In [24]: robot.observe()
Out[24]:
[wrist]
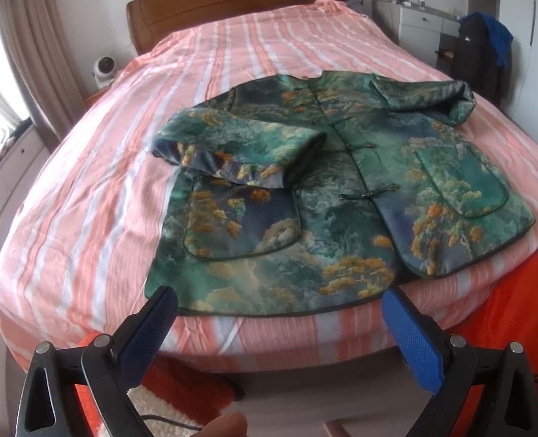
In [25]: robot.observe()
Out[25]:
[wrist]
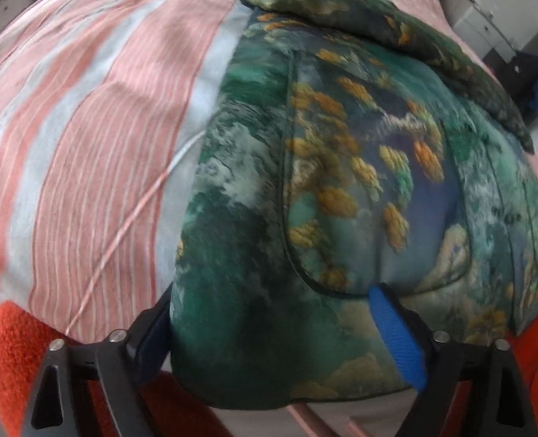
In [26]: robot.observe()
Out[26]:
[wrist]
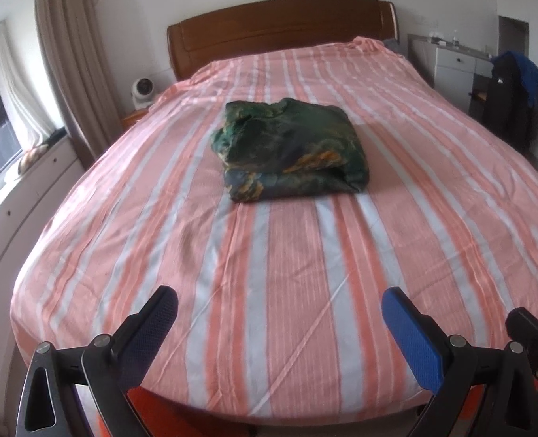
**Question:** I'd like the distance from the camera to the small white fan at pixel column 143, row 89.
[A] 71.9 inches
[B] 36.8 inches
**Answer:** [A]

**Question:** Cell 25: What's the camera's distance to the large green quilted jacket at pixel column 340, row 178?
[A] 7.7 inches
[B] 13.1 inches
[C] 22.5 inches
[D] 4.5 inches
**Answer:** [D]

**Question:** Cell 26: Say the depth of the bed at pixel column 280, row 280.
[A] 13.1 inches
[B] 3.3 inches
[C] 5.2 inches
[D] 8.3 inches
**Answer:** [A]

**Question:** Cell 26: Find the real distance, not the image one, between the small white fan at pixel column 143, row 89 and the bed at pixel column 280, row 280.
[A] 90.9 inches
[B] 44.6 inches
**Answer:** [A]

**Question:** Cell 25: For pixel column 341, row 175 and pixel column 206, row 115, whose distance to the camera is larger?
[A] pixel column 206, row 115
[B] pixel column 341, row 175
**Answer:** [A]

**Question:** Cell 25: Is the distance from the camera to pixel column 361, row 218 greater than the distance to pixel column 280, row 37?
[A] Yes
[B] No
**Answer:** [B]

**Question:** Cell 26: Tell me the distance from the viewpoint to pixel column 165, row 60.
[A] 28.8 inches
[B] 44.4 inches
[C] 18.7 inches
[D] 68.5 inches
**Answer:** [D]

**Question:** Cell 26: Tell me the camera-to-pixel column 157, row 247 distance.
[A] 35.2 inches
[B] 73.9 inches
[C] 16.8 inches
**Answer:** [C]

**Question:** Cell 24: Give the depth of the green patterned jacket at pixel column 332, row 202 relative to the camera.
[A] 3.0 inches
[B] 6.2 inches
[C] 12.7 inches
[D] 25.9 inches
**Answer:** [C]

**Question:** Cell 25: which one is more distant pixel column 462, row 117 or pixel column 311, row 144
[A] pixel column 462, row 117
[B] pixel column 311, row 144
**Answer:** [A]

